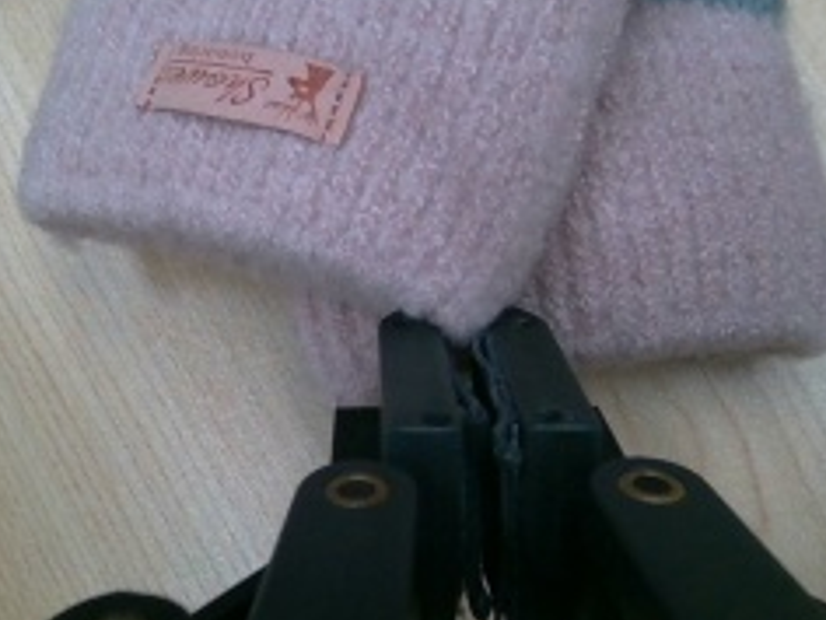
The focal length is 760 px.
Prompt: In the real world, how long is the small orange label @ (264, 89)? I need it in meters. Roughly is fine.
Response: 0.03 meters.

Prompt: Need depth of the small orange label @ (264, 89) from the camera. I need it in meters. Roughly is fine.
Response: 0.11 meters.

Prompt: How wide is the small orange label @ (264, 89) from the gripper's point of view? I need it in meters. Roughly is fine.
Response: 0.01 meters.

